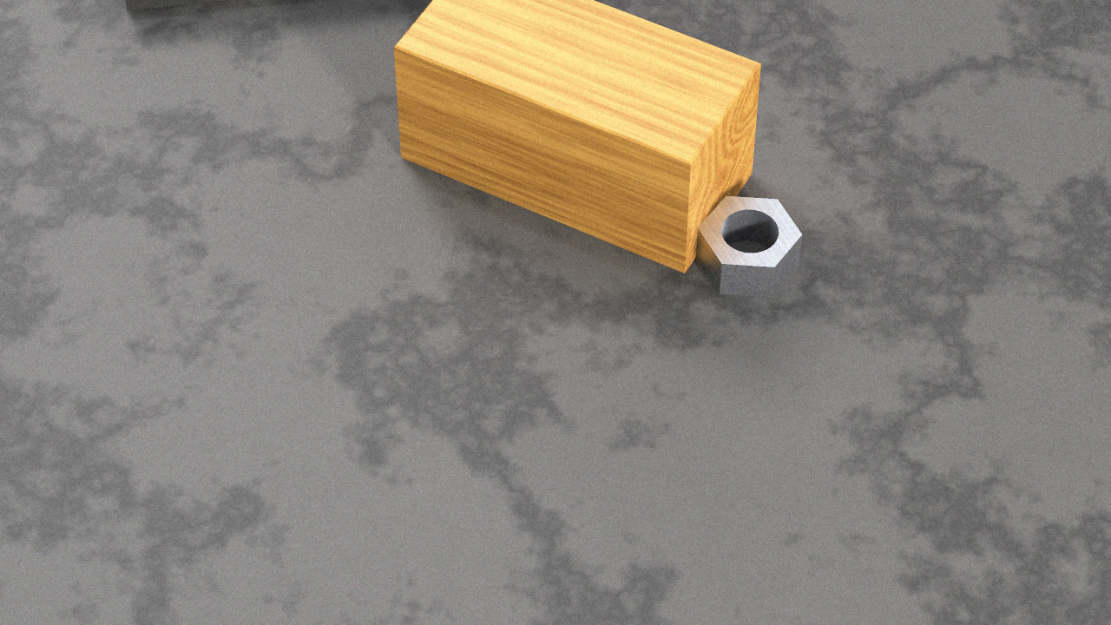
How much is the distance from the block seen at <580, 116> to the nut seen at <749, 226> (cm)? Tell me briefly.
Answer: Just about 6.4 cm.
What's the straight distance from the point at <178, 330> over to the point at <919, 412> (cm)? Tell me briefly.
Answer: 20.8 cm
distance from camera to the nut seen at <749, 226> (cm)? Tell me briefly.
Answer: Looks like 77.2 cm.
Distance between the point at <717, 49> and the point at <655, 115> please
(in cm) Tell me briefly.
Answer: Approximately 3.2 cm.
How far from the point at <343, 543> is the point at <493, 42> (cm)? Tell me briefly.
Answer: It's about 15.2 cm.
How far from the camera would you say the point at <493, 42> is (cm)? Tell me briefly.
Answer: 76.2 cm or so.
